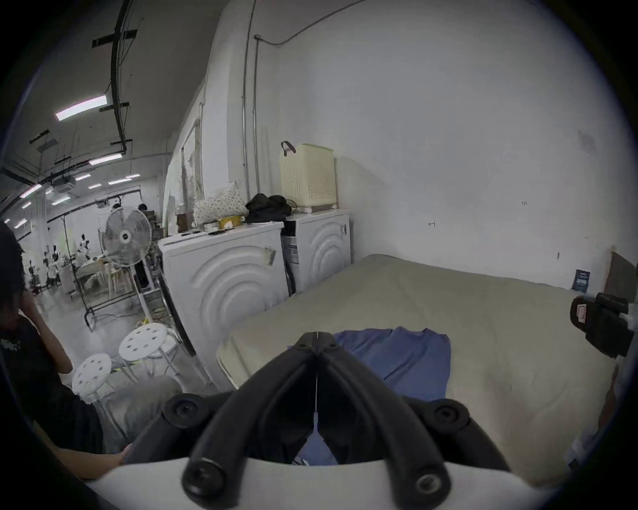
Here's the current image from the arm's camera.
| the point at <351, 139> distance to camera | 1.3 meters. |
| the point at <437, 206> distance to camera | 1.0 meters. |
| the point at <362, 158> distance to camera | 1.3 meters. |
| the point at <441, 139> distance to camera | 0.9 meters. |
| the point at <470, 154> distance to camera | 0.8 meters. |
